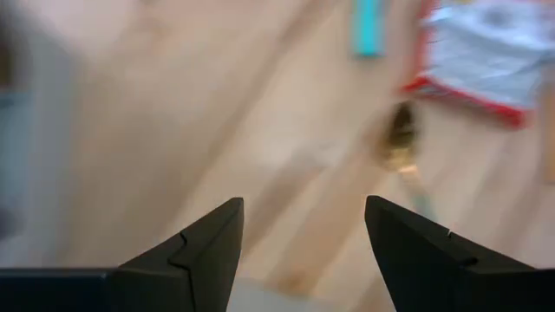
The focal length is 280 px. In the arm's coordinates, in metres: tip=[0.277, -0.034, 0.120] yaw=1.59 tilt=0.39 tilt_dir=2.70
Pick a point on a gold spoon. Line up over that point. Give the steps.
Gold spoon: pixel (401, 139)
Spot straight below the gripper: (264, 180)
Offset right in the image ≈ 0.129 m
Offset up in the image ≈ 0.036 m
Image right, in the arm's axes = (cos(yaw), sin(yaw)) = (cos(1.59), sin(1.59)) = (-0.019, 1.000)
Image up, in the arm's axes = (-sin(yaw), cos(yaw)) = (-1.000, -0.019)
Move = offset right × image right + offset up × image up = 0.129 × (-0.019, 1.000) + 0.036 × (-1.000, -0.019) = (-0.038, 0.128) m
Target = tip + move = (0.277, -0.034) + (-0.038, 0.128) = (0.239, 0.094) m
Distance to move = √((-0.038)² + 0.128²) = 0.134 m
Lined up already (within 0.02 m)? 0.134 ≥ 0.02, so no
